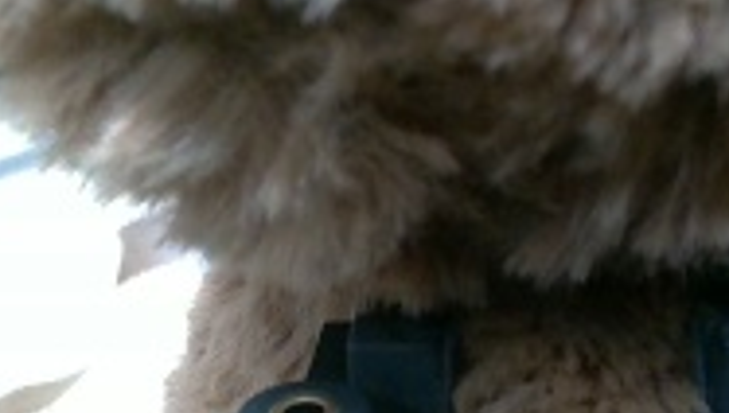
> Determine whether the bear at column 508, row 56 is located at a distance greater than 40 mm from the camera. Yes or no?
yes
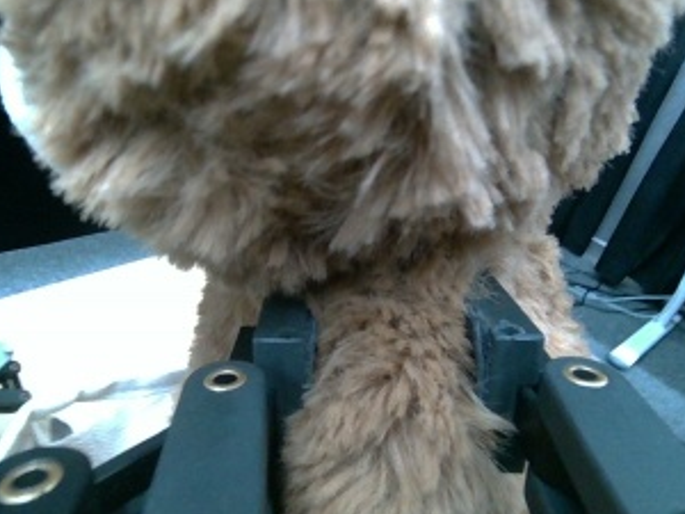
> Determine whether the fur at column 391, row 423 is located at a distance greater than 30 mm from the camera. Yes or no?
yes
